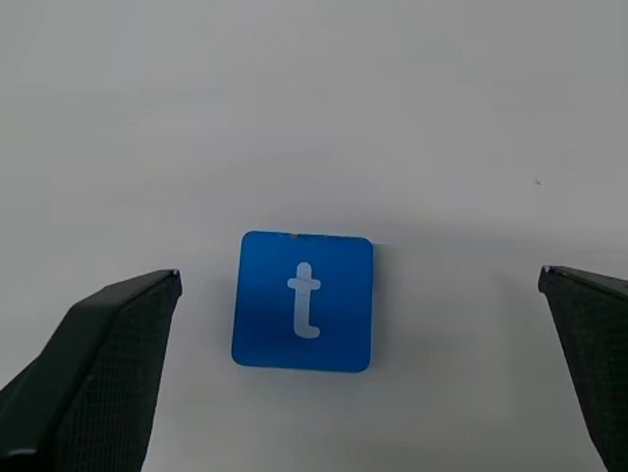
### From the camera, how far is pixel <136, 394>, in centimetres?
Approx. 7.9 centimetres

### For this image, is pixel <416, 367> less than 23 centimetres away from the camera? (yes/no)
Yes

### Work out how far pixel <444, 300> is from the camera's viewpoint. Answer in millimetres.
Approx. 133 millimetres

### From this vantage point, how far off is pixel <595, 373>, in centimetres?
Approx. 8.6 centimetres

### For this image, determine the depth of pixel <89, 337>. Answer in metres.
Approx. 0.068 metres

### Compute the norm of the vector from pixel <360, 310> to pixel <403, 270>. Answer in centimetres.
Approx. 1.9 centimetres

